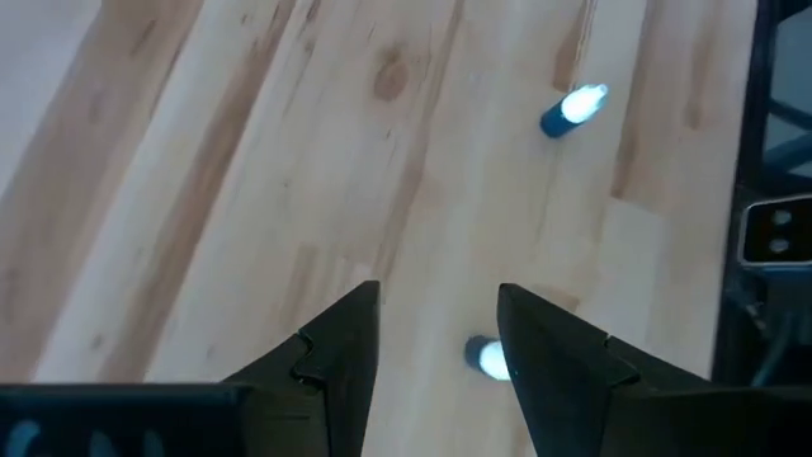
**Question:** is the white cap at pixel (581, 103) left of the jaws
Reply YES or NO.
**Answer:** NO

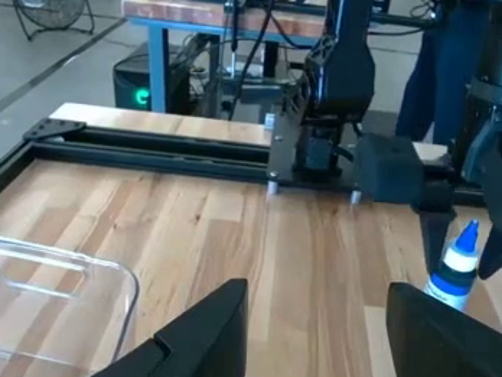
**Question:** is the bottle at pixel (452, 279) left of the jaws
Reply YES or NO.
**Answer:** NO

